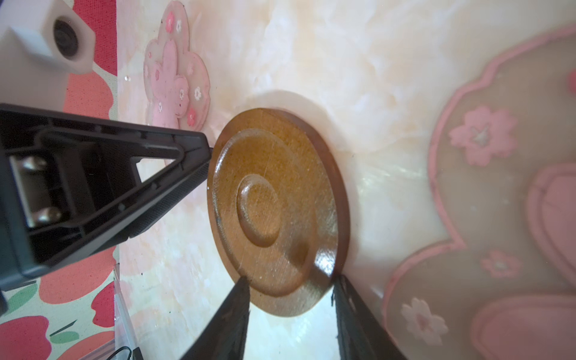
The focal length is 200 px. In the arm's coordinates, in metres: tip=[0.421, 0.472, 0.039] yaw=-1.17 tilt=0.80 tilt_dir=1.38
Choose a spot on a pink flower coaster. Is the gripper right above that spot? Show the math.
Pink flower coaster: at (177, 81)
Where the gripper would land: (297, 280)
Gap right in the image ≈ -0.151 m
Gap up in the image ≈ 0.127 m
Image right, in the arm's axes = (cos(yaw), sin(yaw)) = (cos(-1.17), sin(-1.17)) = (0.390, -0.921)
Image up, in the arm's axes = (-sin(yaw), cos(yaw)) = (0.921, 0.390)
Move = gap right · image right + gap up · image up = -0.151 · (0.390, -0.921) + 0.127 · (0.921, 0.390) = (0.058, 0.189) m
Goal = tip + move = (0.421, 0.472) + (0.058, 0.189) = (0.479, 0.661) m
Distance to move = √(0.058² + 0.189²) = 0.198 m
Lined up (within 0.02 m)? 0.198 ≥ 0.02, so no
